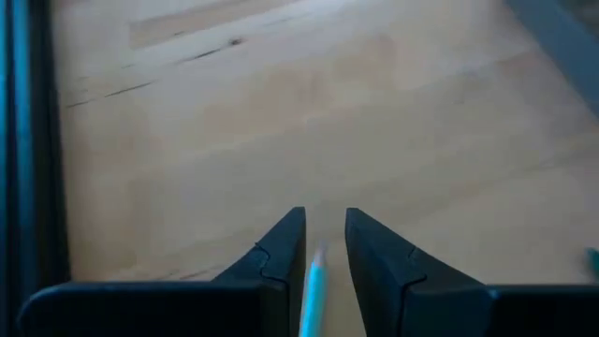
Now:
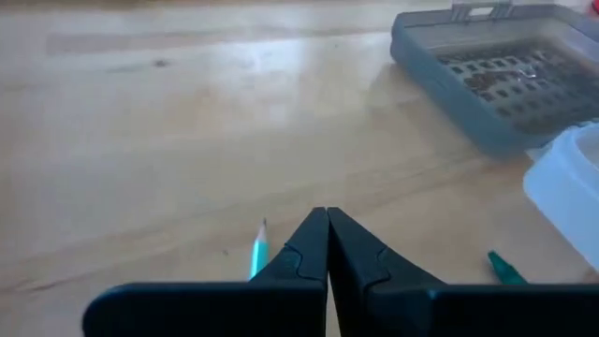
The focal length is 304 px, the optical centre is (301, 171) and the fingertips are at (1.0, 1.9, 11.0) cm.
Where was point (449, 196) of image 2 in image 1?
[550, 181]
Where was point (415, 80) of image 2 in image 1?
[526, 24]
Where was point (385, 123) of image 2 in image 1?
[483, 90]
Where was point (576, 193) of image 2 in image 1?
out of view
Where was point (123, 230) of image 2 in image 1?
[232, 231]
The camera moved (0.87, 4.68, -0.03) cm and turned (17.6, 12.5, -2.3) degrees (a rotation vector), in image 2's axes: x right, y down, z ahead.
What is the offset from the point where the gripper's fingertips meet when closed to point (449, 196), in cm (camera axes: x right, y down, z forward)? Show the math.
Same point in image 1: (550, 181)
Lens distortion: small
Without the rotation = (550, 181) rotated by (-17.6, -12.5, 2.3) degrees = (463, 279)
Disparity in y = 279 - 196 = 83 px
Pixels from centre = 279 - 171 = 108 px
Depth = (focal length * move down - pixels from centre * move ahead) / disparity = (304 * 4.68 - 108 * (-0.03)) / 83 = (1422.72 - (-3.24)) / 83 = 1425.96 / 83 = 17.2 cm
Right of the camera = (x - centre x) * depth / focal length = (449 - 301) * 17.2 / 304 = 8.4 cm
Down from the camera = (y - centre y) * depth / focal length = (196 - 171) * 17.2 / 304 = 1.4 cm
Offset = (right, down, depth) - fingertips = (8.4, 1.4, 17.2) - (1.0, 1.9, 11.0) = (7.4, -0.5, 6.2) cm
Between the fingers? no
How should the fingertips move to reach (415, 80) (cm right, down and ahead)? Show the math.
Same point in image 1: (526, 24)
Lens distortion: small
Without the rotation = (526, 24) rotated by (-17.6, -12.5, 2.3) degrees = (426, 143)
Disparity in y = 143 - 80 = 63 px
Pixels from centre = 143 - 171 = -28 px
Depth = (focal length * move down - pixels from centre * move ahead) / disparity = (304 * 4.68 - (-28) * (-0.03)) / 63 = (1422.72 - 0.84) / 63 = 1421.88 / 63 = 22.6 cm
Right of the camera = (x - centre x) * depth / focal length = (415 - 301) * 22.6 / 304 = 8.5 cm
Down from the camera = (y - centre y) * depth / focal length = (80 - 171) * 22.6 / 304 = -6.8 cm
Offset = (right, down, depth) - fingertips = (8.5, -6.8, 22.6) - (1.0, 1.9, 11.0) = (7.5, -8.7, 11.6) cm
Between the fingers? no
